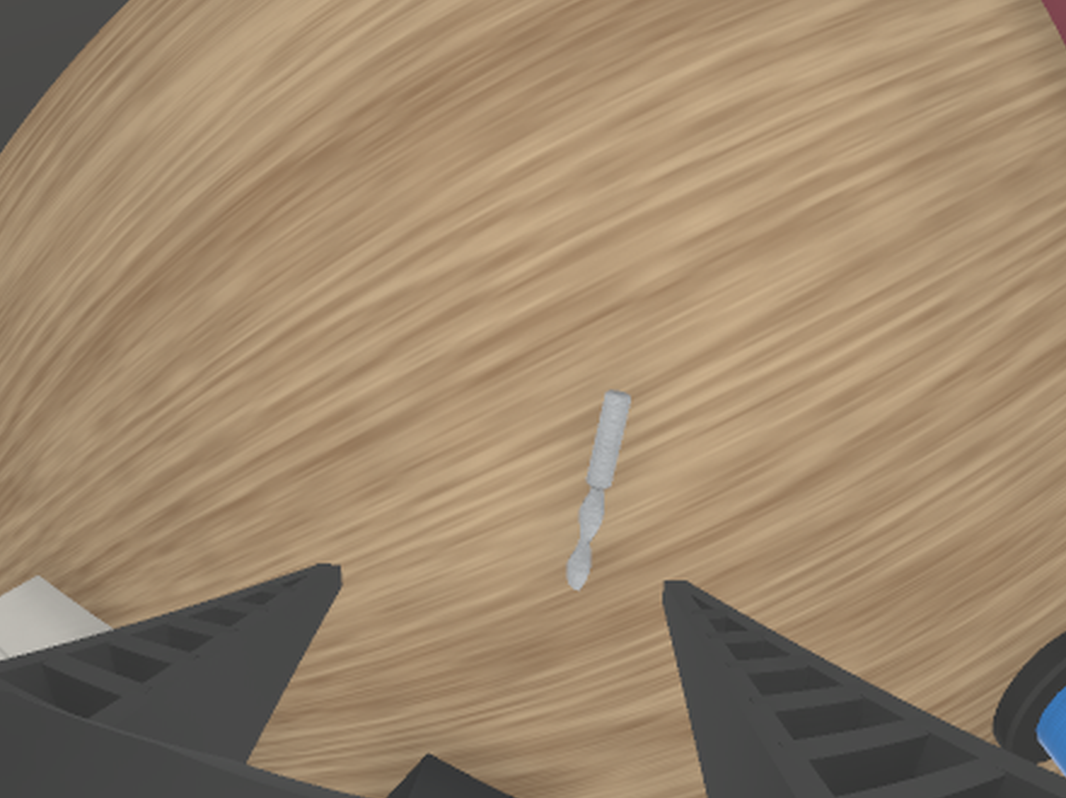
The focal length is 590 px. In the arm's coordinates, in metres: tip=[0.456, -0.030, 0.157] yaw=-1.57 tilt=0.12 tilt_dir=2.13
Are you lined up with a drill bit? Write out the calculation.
Drill bit: at (598, 482)
Spot straight below the gripper: (564, 424)
Gap right in the image ≈ 0.014 m
Gap up in the image ≈ -0.018 m
Image right, in the arm's axes = (cos(yaw), sin(yaw)) = (cos(-1.57), sin(-1.57)) = (0.001, -1.000)
Image up, in the arm's axes = (-sin(yaw), cos(yaw)) = (1.000, 0.001)
Move = gap right * image right + gap up * image up = 0.014 * (0.001, -1.000) + (-0.018) * (1.000, 0.001) = (-0.018, -0.014) m
Target = tip + move = (0.456, -0.030) + (-0.018, -0.014) = (0.438, -0.044) m
Distance to move = sqrt((-0.018)^2 + (-0.014)^2) = 0.023 m
Lined up (within 0.02 m)? 0.023 >= 0.02, so no
